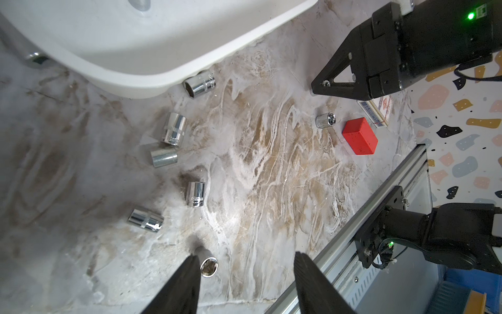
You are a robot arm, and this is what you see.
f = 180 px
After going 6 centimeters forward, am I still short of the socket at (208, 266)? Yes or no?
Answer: no
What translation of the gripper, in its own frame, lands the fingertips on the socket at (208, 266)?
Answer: left: 3.4 centimeters; down: 5.6 centimeters; forward: 3.7 centimeters
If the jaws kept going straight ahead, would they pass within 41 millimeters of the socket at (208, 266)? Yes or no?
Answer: no
